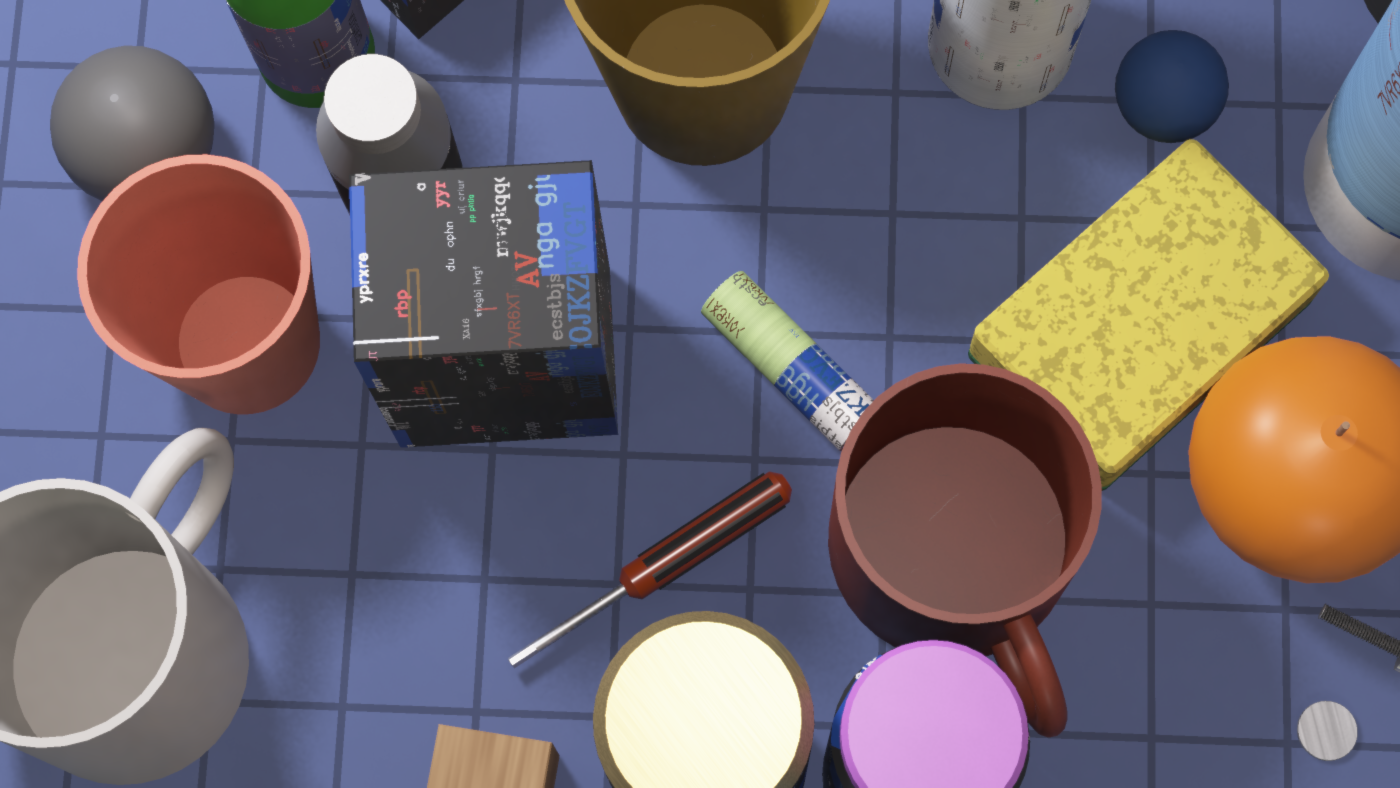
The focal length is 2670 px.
Question: What's the depth of the ball at (1171, 86) in this frame? No need to be exact. Tell me briefly.
Answer: That's 926 mm.

Question: Camera distance of the bolt at (1362, 631)? No need to be exact. Tell me briefly.
Answer: Estimated at 908 mm.

Question: At what distance from the camera does the battery at (787, 357) appear? No need to be exact. Tell me briefly.
Answer: Somewhere near 923 mm.

Question: What's the length of the vector from the ball at (1171, 86) to the battery at (787, 357)? No need to be exact. Tell me briefly.
Answer: Approximately 163 mm.

Question: Tell me the distance from the viewpoint to the mug at (967, 519). No need to be exact. Tell me briefly.
Answer: Roughly 925 mm from the viewpoint.

Question: Would you say pixel (951, 166) lies more than 500 mm from where the camera is? True or false?
Answer: True.

Question: what depth is pixel (1235, 546) at
No need to be exact. Tell me briefly.
Answer: I'd estimate 885 mm.

